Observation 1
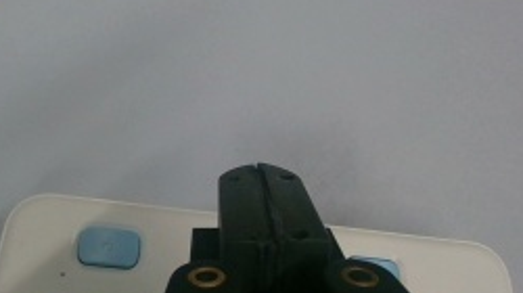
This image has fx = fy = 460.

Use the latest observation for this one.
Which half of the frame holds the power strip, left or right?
right
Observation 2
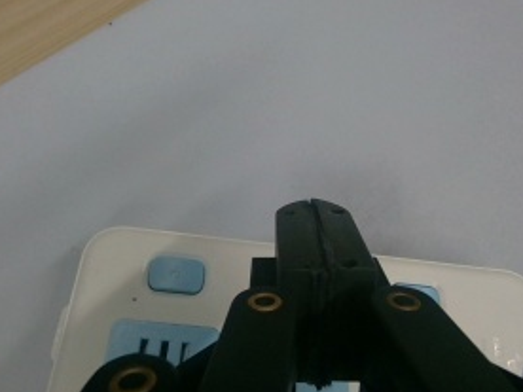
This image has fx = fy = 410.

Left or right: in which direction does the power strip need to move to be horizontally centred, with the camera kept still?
left
